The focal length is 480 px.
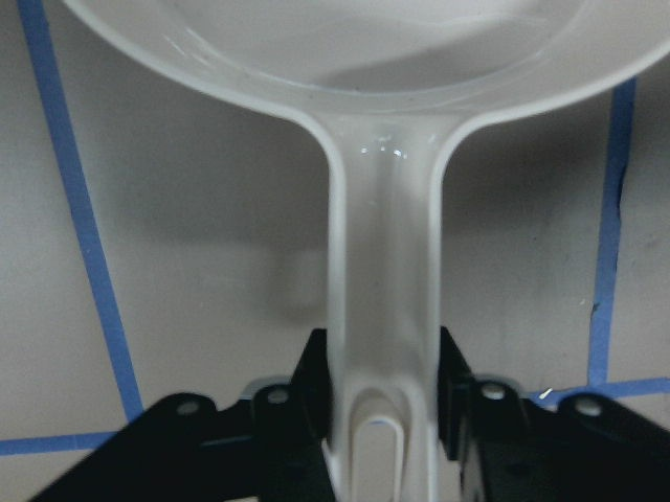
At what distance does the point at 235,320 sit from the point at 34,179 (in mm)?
109

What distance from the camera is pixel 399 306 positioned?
14.8 centimetres

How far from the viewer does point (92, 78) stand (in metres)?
0.204

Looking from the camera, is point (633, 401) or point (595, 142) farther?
point (633, 401)

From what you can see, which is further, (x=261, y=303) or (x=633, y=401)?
(x=633, y=401)

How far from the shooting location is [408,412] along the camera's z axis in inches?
5.54

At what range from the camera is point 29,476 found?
0.829 ft

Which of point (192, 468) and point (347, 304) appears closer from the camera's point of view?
point (192, 468)

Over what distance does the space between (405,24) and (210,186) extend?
10.6cm

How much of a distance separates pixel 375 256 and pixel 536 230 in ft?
0.369

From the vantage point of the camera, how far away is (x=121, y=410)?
0.244 meters

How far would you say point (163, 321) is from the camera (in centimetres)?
23.2

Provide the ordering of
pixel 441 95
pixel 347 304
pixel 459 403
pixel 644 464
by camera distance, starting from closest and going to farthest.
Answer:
pixel 644 464
pixel 459 403
pixel 347 304
pixel 441 95

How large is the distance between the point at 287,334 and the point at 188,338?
47mm

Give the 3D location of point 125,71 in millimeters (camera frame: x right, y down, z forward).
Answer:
(-90, -75, 203)

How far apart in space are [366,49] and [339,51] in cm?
1.0

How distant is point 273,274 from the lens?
0.227m

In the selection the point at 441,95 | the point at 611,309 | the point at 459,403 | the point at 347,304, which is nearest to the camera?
the point at 459,403

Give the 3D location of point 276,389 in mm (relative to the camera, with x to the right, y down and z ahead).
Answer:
(-14, 31, 108)

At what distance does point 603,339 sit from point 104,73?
26.2 cm

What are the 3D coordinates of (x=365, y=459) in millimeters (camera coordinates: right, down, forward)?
(8, 61, 141)

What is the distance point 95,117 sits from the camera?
0.208 metres

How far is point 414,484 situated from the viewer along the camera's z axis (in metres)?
0.140
